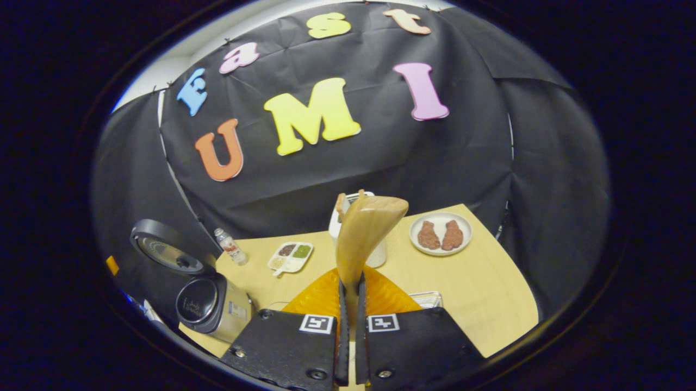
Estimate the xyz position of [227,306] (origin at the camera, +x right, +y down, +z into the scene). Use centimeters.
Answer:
(-27.9, 28.0, 24.8)

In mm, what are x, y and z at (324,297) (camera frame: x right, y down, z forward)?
(-15, 67, 89)

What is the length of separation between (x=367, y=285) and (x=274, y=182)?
2.422 ft

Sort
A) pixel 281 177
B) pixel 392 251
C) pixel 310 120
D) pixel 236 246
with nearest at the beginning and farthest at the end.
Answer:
pixel 392 251, pixel 236 246, pixel 310 120, pixel 281 177

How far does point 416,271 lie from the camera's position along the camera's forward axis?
1.346 ft

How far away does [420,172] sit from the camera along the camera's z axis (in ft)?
2.28

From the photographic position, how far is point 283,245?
65.2 cm

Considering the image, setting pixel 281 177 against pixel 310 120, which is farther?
pixel 281 177

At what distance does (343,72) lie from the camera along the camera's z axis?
550 millimetres

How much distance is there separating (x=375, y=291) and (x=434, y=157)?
716 mm

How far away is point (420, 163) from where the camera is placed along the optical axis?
68.1 centimetres

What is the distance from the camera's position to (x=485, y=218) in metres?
0.76

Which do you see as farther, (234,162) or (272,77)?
(234,162)

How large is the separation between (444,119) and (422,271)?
663mm

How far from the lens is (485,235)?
0.42 metres

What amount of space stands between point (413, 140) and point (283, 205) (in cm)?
65.4

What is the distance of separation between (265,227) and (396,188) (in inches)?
26.87

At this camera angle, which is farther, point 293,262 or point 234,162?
point 234,162

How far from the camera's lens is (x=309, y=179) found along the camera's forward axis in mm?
732

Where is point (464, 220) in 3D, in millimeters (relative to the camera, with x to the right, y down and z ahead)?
(378, 81, 482)

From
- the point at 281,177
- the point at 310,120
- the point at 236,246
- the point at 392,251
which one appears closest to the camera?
the point at 392,251

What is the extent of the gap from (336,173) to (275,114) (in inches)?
16.16

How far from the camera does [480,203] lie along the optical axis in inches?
28.71
